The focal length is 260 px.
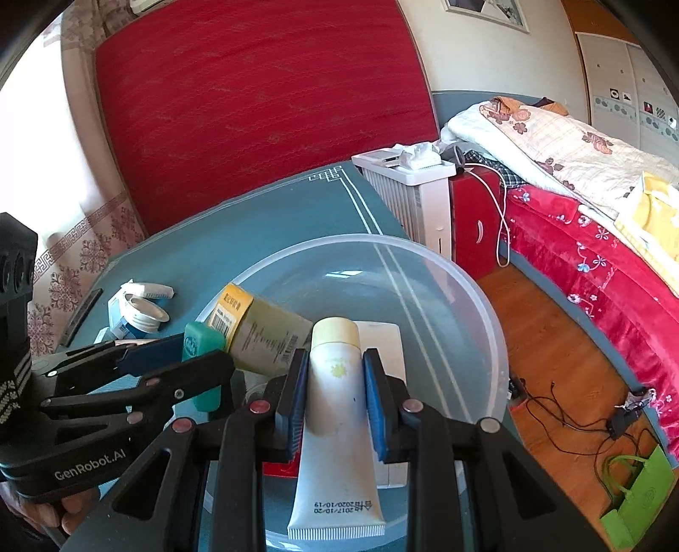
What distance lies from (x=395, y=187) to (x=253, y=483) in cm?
96.2

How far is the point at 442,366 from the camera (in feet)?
0.510

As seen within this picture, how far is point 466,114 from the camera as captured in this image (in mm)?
1066

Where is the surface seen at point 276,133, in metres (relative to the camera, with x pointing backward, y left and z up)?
(-1.063, 0.270, 0.752)

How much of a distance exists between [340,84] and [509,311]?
4.350 feet

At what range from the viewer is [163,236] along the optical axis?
1.820 feet

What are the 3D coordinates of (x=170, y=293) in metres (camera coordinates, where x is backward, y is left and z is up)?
(-0.310, 0.224, -0.002)

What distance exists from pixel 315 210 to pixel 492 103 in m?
1.441

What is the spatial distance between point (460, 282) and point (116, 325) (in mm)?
403

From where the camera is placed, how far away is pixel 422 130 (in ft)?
4.029

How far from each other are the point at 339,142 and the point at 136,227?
44.50 inches

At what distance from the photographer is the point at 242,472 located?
5.1 centimetres

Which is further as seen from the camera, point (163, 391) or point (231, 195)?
point (231, 195)

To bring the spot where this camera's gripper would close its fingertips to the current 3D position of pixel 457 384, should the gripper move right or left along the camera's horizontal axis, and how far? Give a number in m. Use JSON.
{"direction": "right", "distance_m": 0.075}

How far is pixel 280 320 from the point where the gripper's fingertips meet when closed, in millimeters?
48

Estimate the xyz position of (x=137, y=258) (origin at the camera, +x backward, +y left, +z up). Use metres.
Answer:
(-0.504, 0.478, 0.080)

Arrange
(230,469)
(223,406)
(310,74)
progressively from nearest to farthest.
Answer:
(230,469) < (223,406) < (310,74)

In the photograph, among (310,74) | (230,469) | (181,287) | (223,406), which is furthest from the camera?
(310,74)

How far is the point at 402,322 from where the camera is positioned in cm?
19.1

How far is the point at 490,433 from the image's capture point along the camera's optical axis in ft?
0.199

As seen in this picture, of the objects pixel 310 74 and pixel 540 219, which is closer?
pixel 540 219

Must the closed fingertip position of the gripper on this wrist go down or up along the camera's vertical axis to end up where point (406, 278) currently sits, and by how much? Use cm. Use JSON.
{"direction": "up", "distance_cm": 4.6}

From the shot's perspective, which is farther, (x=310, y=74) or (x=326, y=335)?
(x=310, y=74)

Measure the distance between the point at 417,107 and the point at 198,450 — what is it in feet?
5.308

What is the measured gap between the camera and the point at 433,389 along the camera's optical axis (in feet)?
0.483

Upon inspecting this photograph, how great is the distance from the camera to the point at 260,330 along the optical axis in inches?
5.92

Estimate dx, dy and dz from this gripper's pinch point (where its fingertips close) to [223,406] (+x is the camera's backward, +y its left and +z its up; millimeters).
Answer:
(-6, 66, -32)
